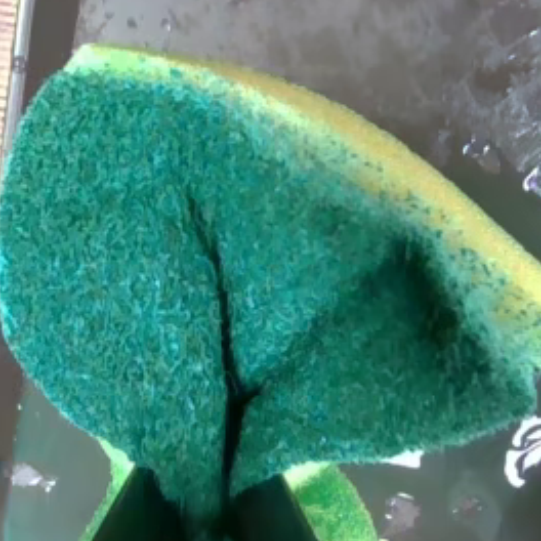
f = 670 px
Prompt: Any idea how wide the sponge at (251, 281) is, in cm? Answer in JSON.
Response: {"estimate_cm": 6.5}

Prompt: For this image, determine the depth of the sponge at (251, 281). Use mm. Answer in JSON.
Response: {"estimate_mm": 81}

